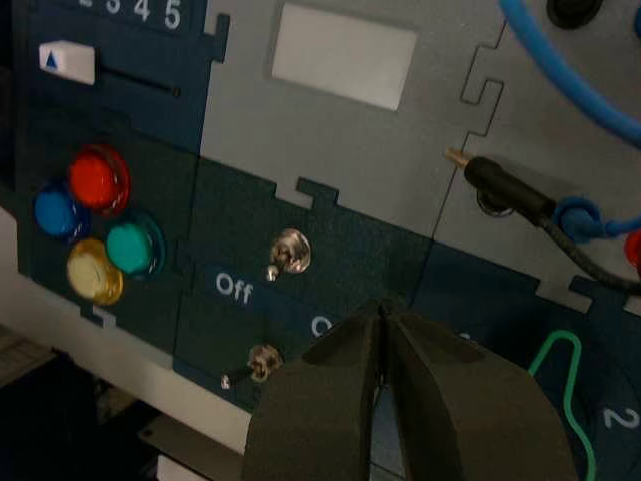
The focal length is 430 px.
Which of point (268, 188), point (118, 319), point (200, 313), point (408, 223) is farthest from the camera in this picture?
point (118, 319)

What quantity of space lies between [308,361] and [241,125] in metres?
0.106

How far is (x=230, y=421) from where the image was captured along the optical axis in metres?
0.331

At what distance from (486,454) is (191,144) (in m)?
0.156

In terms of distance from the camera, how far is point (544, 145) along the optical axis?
12.4cm

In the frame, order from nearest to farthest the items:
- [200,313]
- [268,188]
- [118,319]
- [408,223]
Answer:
[408,223] < [268,188] < [200,313] < [118,319]

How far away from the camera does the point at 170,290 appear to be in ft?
0.667

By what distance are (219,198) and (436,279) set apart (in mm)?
93

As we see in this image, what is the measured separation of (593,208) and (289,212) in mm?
104

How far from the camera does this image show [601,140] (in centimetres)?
11.7

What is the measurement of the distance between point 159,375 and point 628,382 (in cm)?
32.3

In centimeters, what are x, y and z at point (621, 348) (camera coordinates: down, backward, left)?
(3.4, -12.8, -9.6)

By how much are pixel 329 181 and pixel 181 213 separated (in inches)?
2.81

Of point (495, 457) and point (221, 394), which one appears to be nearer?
point (495, 457)

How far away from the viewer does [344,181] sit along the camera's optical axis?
155mm

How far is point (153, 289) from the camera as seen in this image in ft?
0.683

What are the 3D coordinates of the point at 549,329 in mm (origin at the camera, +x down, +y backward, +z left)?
(30, -136, -76)

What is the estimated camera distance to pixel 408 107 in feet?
0.455

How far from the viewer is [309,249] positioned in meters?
0.167

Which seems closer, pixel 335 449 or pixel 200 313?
pixel 335 449

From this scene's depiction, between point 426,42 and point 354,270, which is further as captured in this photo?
point 354,270

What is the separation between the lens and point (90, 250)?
214mm

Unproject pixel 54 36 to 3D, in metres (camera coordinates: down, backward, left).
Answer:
(-0.090, -0.196, 0.116)
